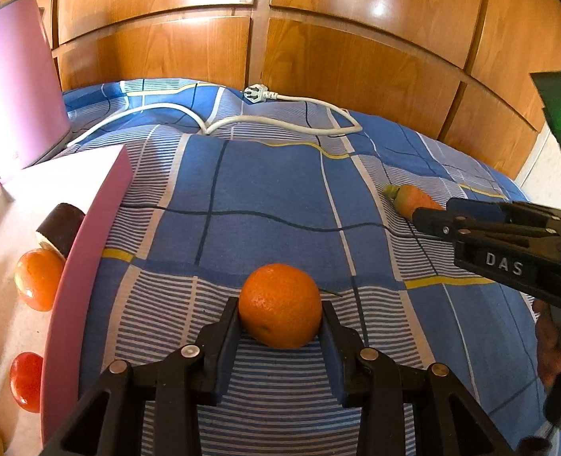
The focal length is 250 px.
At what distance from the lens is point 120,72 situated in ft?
0.916

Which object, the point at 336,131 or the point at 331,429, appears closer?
the point at 331,429

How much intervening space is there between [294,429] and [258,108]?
345mm

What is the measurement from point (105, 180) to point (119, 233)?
0.037 meters

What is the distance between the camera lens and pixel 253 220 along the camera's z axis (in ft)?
0.535

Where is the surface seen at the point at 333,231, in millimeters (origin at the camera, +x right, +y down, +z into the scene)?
(38, 2, 171)

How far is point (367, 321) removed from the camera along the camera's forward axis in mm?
124

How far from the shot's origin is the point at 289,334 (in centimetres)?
9.3

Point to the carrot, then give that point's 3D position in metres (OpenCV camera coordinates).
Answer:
(413, 200), at (0.110, -0.024, 0.181)

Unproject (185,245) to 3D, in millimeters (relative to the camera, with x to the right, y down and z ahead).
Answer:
(-58, 10, 141)

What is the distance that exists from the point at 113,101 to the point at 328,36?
358 millimetres

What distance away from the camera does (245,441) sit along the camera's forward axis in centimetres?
7.1

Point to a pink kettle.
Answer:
(14, 84)

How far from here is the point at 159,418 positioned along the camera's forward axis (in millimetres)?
42

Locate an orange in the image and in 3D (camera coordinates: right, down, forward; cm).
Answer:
[280, 305], at (0.0, 3.1, 9.4)

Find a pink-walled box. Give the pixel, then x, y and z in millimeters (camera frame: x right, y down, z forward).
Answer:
(81, 259), at (-102, 14, 93)

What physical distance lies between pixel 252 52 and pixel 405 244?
0.341m

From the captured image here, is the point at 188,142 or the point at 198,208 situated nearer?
the point at 198,208

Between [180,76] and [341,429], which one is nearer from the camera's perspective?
[341,429]

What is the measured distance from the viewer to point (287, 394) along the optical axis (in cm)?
9.1

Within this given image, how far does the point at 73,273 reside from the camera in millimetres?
84
